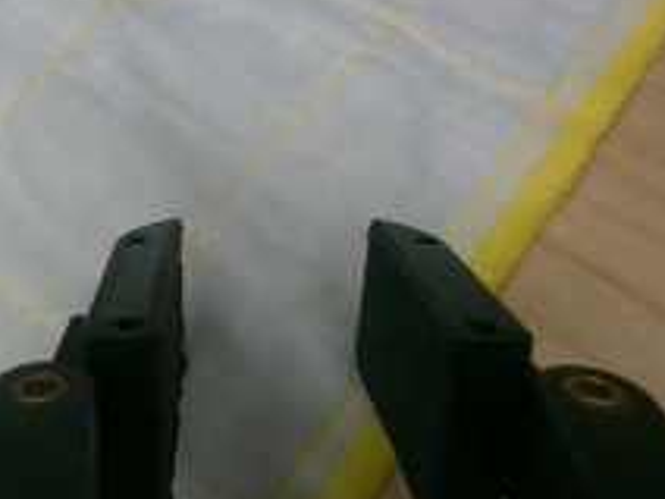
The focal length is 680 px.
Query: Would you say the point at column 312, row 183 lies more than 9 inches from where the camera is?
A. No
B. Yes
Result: A
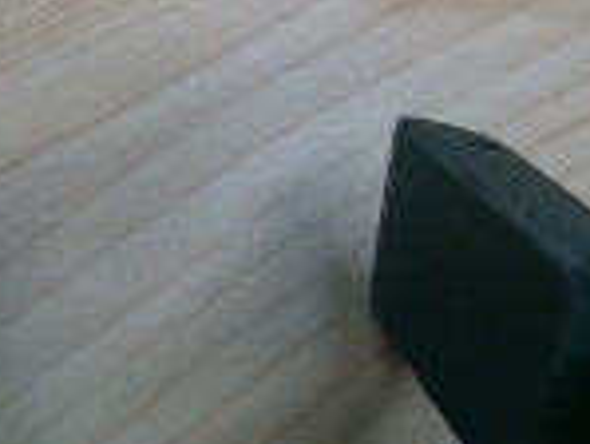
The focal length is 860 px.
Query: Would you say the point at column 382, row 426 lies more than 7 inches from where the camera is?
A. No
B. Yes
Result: A
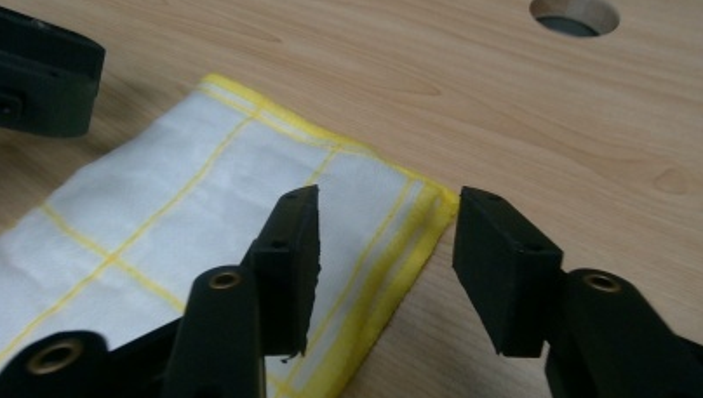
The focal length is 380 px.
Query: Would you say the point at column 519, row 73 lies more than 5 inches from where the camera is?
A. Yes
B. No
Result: A
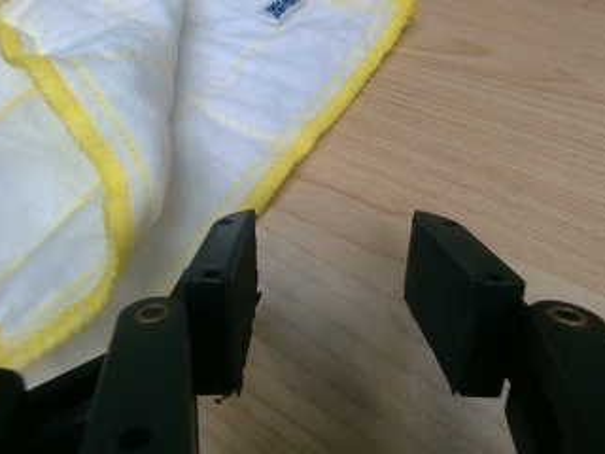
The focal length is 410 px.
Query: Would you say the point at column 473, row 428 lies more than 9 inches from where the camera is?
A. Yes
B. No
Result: B
